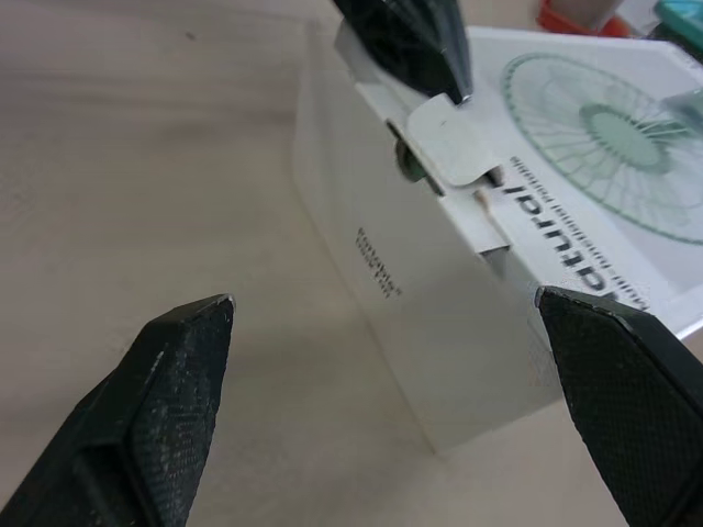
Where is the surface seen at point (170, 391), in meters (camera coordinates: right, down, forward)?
(-0.028, 0.020, 0.068)

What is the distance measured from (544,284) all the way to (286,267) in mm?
110

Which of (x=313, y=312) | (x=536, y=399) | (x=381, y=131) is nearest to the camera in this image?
(x=536, y=399)

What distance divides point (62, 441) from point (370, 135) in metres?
0.121

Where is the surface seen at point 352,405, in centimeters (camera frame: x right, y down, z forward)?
(0.1, 5.2, 16.0)

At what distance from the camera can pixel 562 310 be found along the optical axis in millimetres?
91

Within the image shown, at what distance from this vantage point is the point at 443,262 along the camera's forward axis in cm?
13.1

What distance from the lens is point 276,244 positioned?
0.630 ft

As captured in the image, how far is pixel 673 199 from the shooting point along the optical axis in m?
0.143

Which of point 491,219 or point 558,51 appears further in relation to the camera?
point 558,51

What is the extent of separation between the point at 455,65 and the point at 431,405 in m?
0.118

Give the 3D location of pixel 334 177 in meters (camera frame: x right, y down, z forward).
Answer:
(-0.006, -0.037, 0.175)

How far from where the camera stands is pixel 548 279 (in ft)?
0.361

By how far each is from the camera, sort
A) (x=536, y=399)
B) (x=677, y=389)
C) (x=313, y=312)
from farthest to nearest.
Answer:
(x=313, y=312) → (x=536, y=399) → (x=677, y=389)

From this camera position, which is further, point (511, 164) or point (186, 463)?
point (511, 164)

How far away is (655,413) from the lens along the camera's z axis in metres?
0.065

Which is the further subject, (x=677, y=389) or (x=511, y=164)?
(x=511, y=164)

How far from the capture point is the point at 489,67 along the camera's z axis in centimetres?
15.8

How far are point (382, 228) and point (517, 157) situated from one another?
0.050 metres

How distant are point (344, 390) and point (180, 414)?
0.098 meters

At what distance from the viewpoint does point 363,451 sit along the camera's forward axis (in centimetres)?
15.2

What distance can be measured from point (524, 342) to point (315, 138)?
0.119 m

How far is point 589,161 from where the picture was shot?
143 mm
